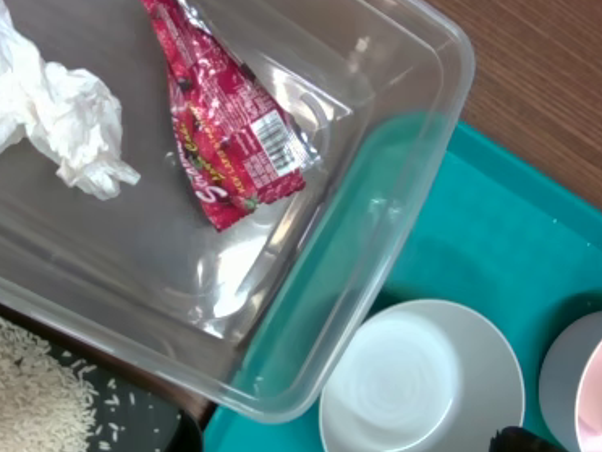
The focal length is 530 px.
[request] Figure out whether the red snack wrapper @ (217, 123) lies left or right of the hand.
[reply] left
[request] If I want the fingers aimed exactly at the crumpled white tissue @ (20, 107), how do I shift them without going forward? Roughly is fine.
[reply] left: 10cm; up: 3cm
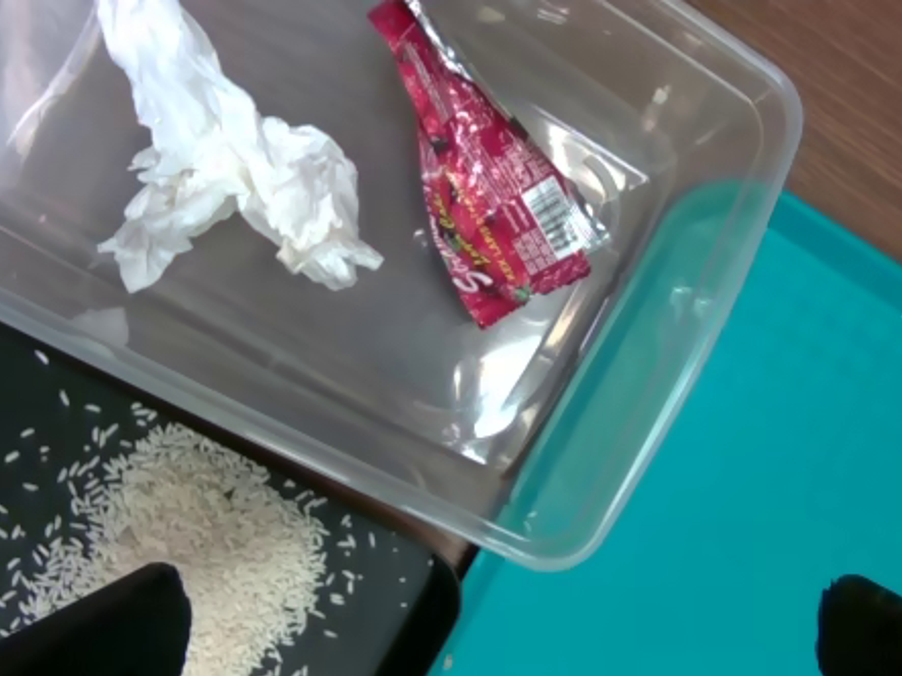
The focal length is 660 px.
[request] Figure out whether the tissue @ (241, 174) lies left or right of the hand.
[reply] left
